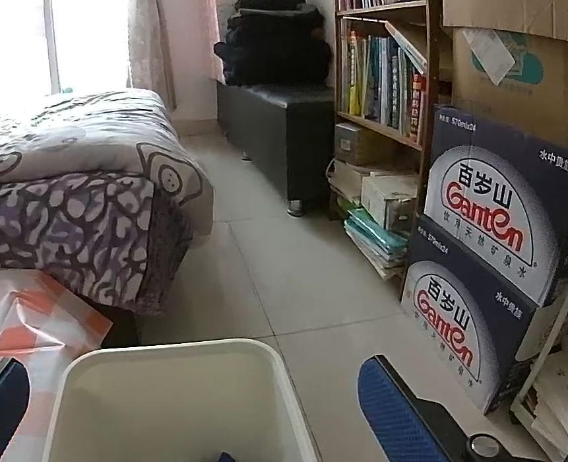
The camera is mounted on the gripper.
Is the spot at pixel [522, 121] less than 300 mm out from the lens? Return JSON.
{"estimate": false}
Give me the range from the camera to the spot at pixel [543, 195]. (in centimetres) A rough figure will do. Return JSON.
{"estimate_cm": 52}
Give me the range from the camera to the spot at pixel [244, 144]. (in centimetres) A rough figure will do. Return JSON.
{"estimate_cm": 192}
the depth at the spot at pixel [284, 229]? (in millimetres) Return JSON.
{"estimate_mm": 1314}
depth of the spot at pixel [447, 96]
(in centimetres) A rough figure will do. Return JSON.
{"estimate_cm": 78}
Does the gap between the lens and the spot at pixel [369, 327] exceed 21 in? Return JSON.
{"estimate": true}
